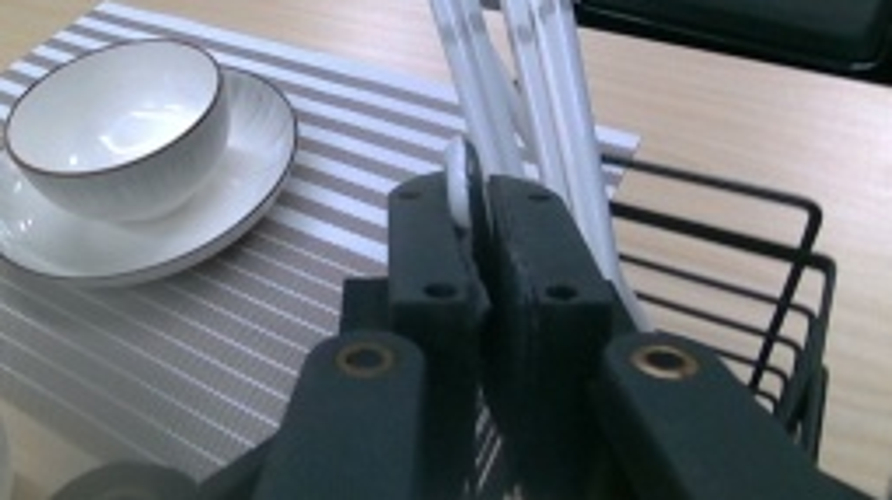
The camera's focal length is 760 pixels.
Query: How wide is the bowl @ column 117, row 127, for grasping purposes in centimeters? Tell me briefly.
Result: 11.5 cm
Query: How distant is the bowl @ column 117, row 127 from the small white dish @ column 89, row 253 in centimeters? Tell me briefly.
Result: 7.4 cm or so.
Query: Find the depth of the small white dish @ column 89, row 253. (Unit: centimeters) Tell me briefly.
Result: 41.5 cm.
